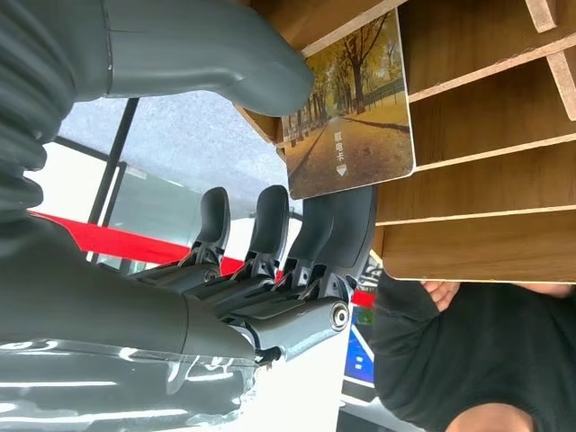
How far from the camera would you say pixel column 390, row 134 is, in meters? 0.100
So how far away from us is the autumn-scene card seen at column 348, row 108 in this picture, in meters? 0.110
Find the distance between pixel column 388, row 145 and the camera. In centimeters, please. 10.1
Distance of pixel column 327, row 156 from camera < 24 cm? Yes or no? yes
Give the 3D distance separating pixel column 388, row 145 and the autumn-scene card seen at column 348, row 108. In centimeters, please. 1.8
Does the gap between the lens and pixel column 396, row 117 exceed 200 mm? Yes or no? no
